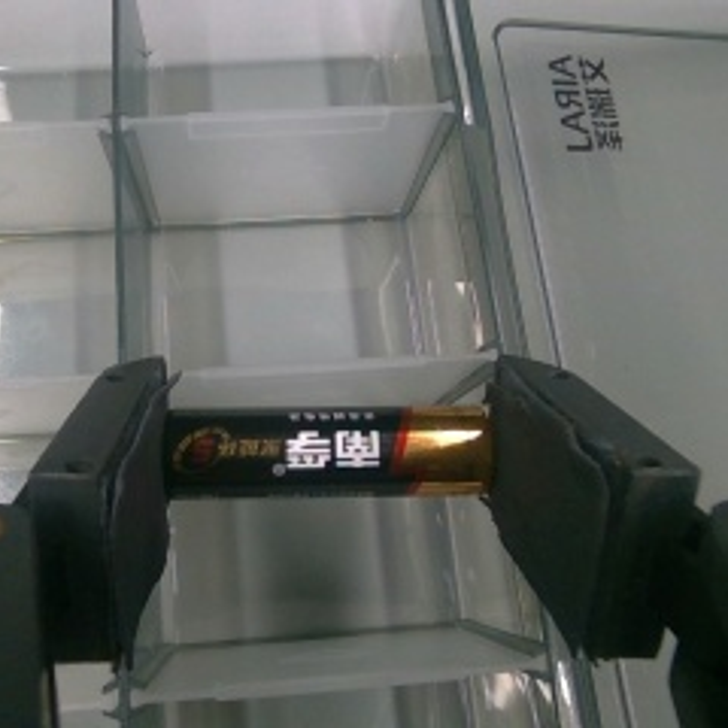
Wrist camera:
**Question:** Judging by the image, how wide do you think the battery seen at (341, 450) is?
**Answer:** 1.1 cm

